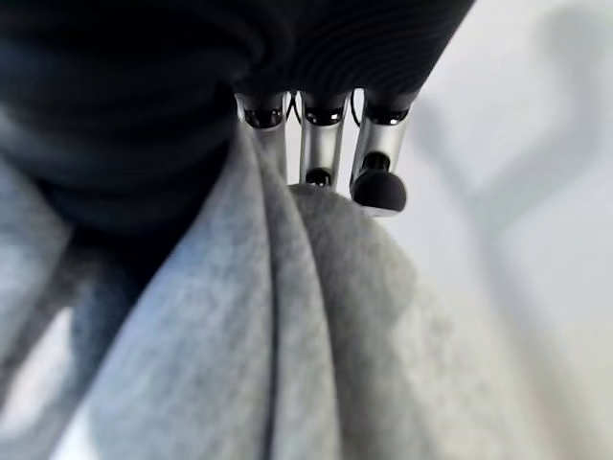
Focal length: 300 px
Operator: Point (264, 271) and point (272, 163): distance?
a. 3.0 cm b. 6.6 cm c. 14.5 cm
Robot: a.
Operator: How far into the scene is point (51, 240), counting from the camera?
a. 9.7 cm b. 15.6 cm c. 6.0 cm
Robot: c.
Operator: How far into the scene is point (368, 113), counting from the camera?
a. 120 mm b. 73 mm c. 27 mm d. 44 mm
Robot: a.
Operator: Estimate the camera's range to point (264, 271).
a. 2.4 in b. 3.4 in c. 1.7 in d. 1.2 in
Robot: a.
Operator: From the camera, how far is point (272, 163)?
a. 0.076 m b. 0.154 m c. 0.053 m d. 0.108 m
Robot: a.
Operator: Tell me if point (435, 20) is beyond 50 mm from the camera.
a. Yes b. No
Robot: a.
